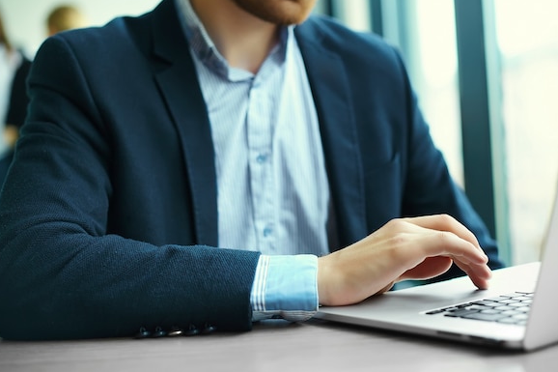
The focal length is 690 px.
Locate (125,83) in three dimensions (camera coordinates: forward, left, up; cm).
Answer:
(124, 28, 18)

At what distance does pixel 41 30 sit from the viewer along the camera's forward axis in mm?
3499

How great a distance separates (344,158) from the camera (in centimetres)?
135

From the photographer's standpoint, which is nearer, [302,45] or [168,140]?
[168,140]

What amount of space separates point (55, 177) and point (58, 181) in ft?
0.03

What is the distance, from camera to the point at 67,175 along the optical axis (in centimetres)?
103

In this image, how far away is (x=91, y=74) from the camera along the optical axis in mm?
1201

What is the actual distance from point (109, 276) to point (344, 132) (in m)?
0.69

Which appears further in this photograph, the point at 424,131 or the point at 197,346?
the point at 424,131

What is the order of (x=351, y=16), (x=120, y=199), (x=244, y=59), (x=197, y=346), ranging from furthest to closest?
(x=351, y=16) → (x=244, y=59) → (x=120, y=199) → (x=197, y=346)

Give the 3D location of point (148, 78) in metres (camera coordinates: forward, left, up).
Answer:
(1.27, 0.24, 0.20)

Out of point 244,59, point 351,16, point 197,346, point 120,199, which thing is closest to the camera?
point 197,346

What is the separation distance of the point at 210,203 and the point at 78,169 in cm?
25

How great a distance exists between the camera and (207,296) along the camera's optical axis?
0.77m

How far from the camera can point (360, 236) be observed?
1.32 m

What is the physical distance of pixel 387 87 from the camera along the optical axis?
1469mm

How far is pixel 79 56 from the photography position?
121 centimetres

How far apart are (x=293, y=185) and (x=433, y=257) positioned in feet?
1.69

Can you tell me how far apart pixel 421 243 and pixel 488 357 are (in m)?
0.24

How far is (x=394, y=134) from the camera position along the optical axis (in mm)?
1443

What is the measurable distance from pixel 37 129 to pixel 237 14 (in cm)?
53

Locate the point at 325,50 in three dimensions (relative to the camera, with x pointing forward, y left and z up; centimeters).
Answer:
(147, -10, 29)
